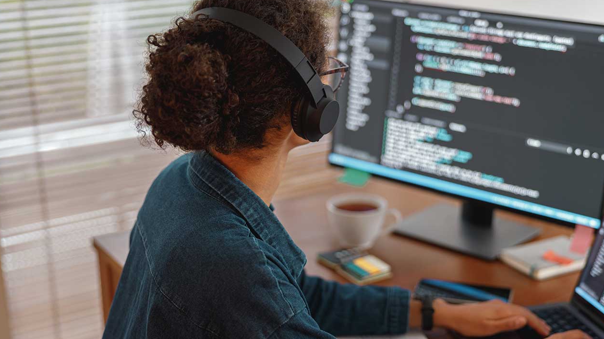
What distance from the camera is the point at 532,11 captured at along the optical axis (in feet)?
7.61

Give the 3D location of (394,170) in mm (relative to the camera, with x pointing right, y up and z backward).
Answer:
(194, -2, -1538)

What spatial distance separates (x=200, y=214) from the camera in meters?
0.90

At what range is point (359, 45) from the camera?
1.53 metres

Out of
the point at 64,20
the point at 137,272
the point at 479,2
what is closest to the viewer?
the point at 137,272

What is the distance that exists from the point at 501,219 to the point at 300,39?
0.85m

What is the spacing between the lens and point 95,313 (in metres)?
2.00

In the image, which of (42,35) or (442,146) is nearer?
(442,146)

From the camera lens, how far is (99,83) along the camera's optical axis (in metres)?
1.86

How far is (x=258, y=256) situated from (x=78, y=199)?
1162 millimetres

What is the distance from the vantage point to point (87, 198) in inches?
75.1

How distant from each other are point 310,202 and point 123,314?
74cm

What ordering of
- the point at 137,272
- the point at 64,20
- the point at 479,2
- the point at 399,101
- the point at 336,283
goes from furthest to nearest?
the point at 479,2, the point at 64,20, the point at 399,101, the point at 336,283, the point at 137,272

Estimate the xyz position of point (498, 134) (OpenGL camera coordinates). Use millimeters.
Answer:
(373, 67, -1391)

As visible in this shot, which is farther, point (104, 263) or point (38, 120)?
point (38, 120)

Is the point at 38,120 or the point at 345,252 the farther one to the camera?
the point at 38,120

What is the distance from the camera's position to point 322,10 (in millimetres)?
952

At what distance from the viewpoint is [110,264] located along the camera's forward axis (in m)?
1.48

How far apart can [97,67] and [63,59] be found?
9 centimetres

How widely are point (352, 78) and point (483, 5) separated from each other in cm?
84

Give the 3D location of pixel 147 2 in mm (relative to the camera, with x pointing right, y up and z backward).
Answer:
(-390, 423, -1873)

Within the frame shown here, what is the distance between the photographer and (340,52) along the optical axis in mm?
1551

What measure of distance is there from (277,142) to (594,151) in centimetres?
64
